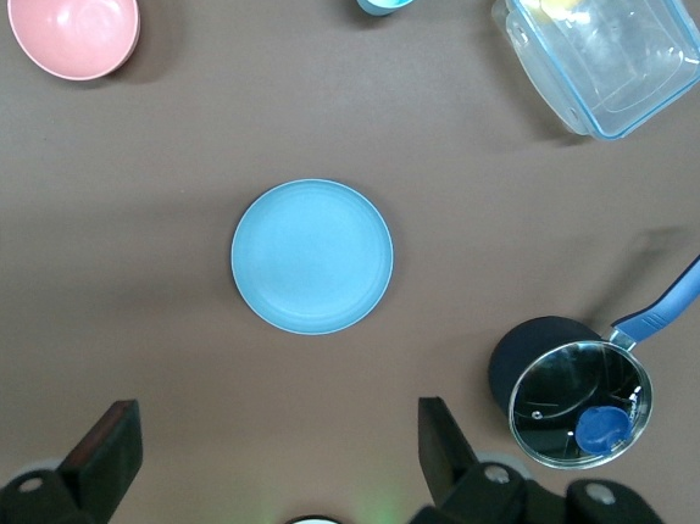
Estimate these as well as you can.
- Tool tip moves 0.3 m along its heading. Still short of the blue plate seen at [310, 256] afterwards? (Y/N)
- Y
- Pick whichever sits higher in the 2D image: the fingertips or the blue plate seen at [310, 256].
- the blue plate seen at [310, 256]
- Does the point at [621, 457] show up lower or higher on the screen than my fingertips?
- lower
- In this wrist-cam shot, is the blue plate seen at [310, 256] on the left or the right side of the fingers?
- right
